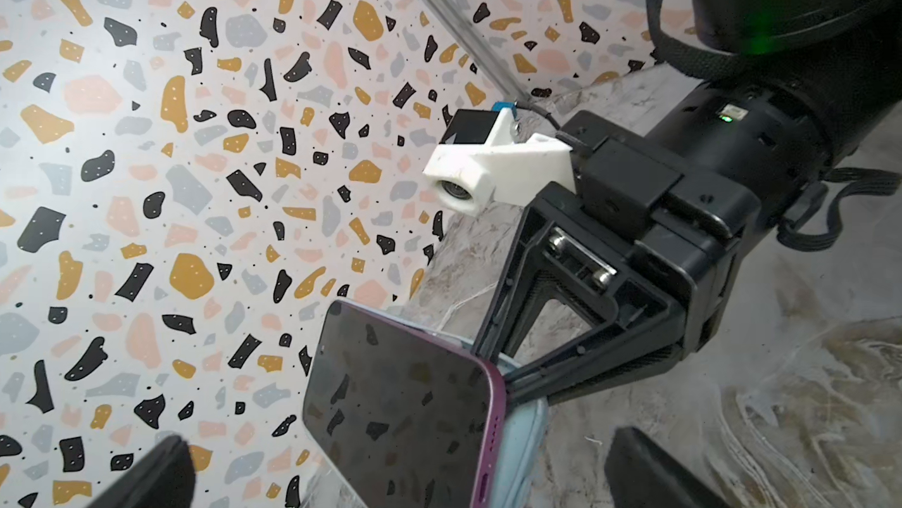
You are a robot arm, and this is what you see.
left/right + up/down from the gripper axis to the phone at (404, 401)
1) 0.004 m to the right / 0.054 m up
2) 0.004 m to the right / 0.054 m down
2) 0.004 m to the right / 0.054 m down
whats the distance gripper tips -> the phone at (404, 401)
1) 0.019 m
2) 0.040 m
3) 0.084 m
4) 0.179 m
3) 0.084 m
